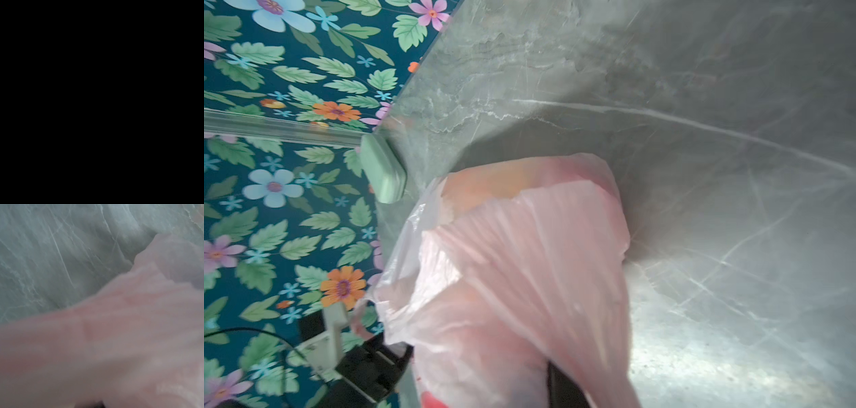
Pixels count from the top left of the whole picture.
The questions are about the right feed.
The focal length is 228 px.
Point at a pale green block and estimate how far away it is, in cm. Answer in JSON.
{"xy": [382, 171], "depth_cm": 45.3}
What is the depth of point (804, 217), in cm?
13.0
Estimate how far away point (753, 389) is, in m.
0.146
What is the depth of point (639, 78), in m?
0.183
